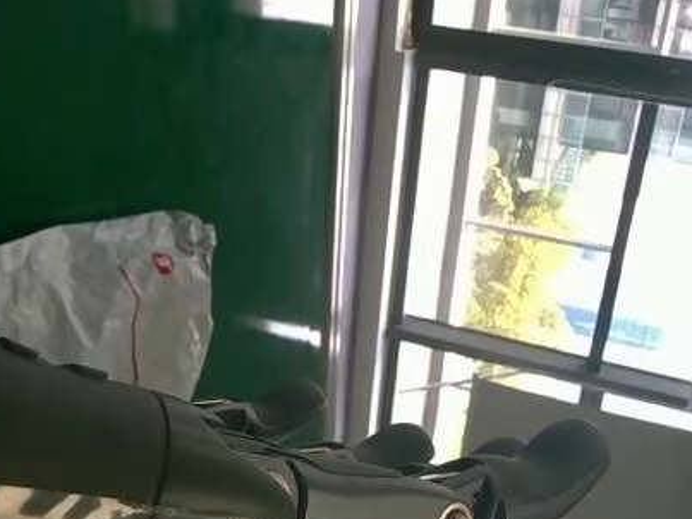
Straight-line distance, the point at (653, 98) to the point at (454, 140), in meters? Leave out the unit.
=> 0.70
is the camera less than 1 meter away from the point at (454, 140)
(yes/no)
=> No
In this picture, how far from the camera is the point at (382, 172), in meters? Leave out the unit.
=> 2.61
